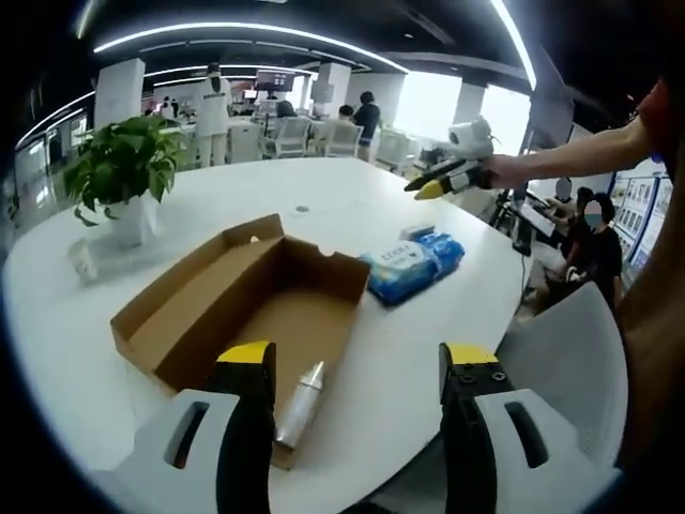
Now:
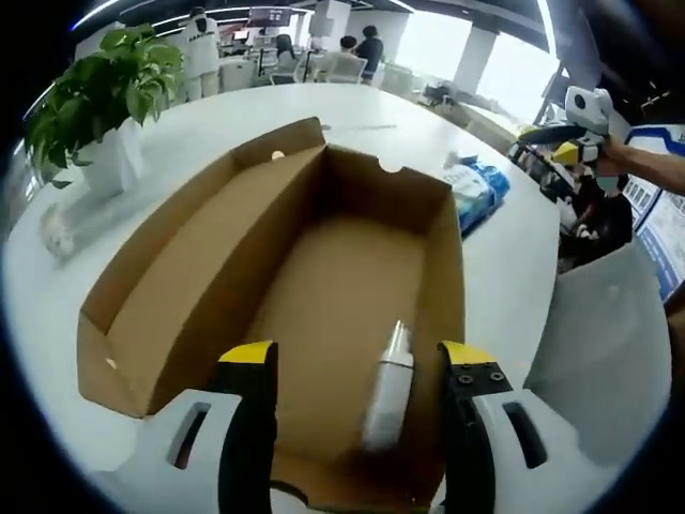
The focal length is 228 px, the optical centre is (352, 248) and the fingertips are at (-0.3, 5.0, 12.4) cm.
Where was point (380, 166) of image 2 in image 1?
[319, 251]
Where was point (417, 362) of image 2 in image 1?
[324, 388]
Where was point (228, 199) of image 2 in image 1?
[217, 269]
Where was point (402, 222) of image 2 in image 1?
[338, 291]
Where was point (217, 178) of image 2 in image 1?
[213, 251]
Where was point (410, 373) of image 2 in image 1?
[317, 394]
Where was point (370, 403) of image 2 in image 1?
[290, 410]
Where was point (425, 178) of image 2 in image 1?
[349, 260]
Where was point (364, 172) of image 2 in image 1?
[308, 256]
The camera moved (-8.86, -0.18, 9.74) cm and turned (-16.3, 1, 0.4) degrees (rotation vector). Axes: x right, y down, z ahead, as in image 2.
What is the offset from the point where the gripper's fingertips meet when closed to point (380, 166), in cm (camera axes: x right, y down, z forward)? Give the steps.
Match in image 1: (319, 251)
Lens distortion: small
Without the rotation = (319, 251) rotated by (16.3, -1, -0.4) degrees = (313, 185)
Parallax in x = 313 - 380 = -67 px
Pixels from centre = 313 - 352 = -39 px
Depth = (focal length × move right - pixels from centre × move ahead) / parallax = (228 × (-8.86) - (-39) × 9.74) / (-67) = (-2020.08 - (-379.86)) / (-67) = -1640.22 / (-67) = 24.5 cm
Right of the camera ≈ 3.2 cm
Down from the camera ≈ -9.3 cm
From the fingertips = (right, down, depth) - fingertips = (3.2, -9.3, 24.5) - (-0.3, 5.0, 12.4) = (3.5, -14.3, 12.1) cm
Between the fingers? no
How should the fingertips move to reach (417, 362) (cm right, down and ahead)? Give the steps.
Match in image 1: (324, 388)
Lens distortion: too large to triangulate
Depth by eye ≈ 16.0 cm
Right of the camera ≈ 5.2 cm
Down from the camera ≈ 9.1 cm
From the fingertips = (right, down, depth) - fingertips = (5.2, 9.1, 16.0) - (-0.3, 5.0, 12.4) = (5.5, 4.1, 3.6) cm
Between the fingers? no
